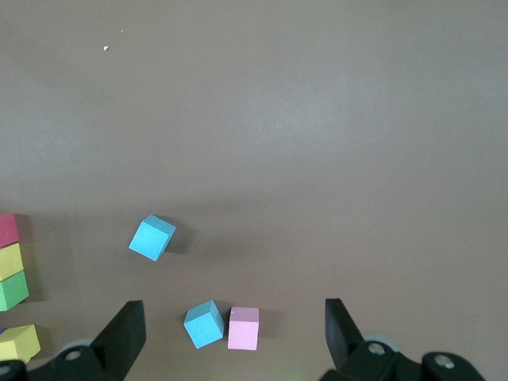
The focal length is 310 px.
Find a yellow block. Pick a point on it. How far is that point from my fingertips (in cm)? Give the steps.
Where the fingertips would meet: at (235, 303), depth ~ 16.4 cm
Yellow block: at (11, 265), depth ~ 61.7 cm
Ahead = object depth - fingertip depth = 61.7 - 16.4 = 45.3 cm
Right of the fingertips ~ -48.5 cm
Down from the fingertips ~ 9.0 cm
Straight-line distance = sqrt(ahead**2 + right**2 + down**2) = sqrt(45.3**2 + (-48.5)**2 + 9.0**2) = 67.0 cm
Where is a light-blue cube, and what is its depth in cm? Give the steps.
Position in the image: (154, 233)
Edge pixels: (142, 255), (161, 219)
Span in the image = sqrt((161 - 142)**2 + (255 - 219)**2) = 41 px
Physical span ~ 7.8 cm
Distance from the camera = focal length * physical span / span in the image = 310 * 7.8 / 41 = 59.0 cm
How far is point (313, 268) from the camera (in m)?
0.66
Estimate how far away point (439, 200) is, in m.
0.64
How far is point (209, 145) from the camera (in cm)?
62.5
